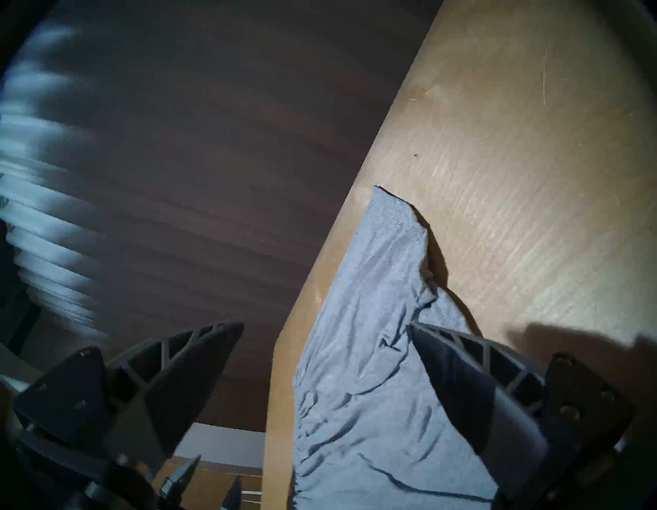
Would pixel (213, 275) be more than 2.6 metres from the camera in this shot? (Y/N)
N.

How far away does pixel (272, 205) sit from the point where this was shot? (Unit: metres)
1.130

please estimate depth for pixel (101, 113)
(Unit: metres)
0.831

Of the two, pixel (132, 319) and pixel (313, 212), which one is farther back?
pixel (132, 319)

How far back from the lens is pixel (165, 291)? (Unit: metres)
1.457

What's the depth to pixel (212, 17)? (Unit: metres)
0.676

